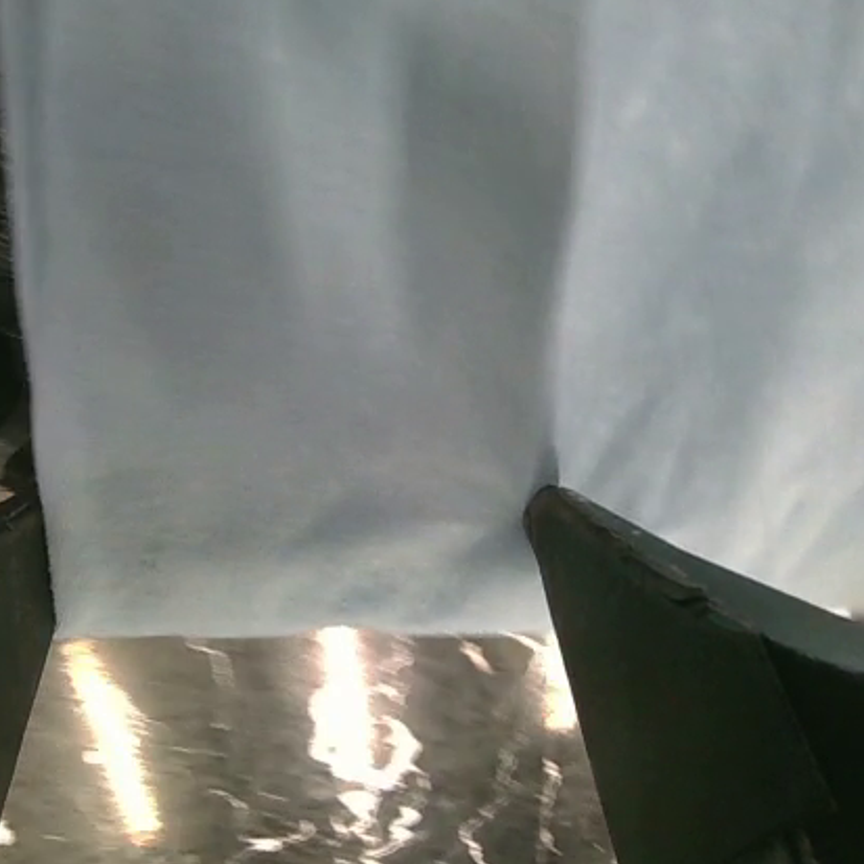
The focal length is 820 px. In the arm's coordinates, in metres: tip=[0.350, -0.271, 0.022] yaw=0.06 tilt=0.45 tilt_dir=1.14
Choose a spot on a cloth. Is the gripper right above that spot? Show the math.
Cloth: pixel (429, 206)
Going straight down, the gripper lands at: (300, 508)
Offset right in the image: about 0.021 m
Offset up in the image: about 0.054 m
Image right, in the arm's axes = (cos(yaw), sin(yaw)) = (cos(0.06), sin(0.06)) = (0.998, 0.060)
Image up, in the arm's axes = (-sin(yaw), cos(yaw)) = (-0.060, 0.998)
Move = offset right * image right + offset up * image up = 0.021 * (0.998, 0.060) + 0.054 * (-0.060, 0.998) = (0.018, 0.055) m
Target = tip + move = (0.350, -0.271) + (0.018, 0.055) = (0.368, -0.216) m
Length of the move = sqrt(0.018^2 + 0.055^2) = 0.058 m
Lined up (within 0.02 m)? 0.058 >= 0.02, so no
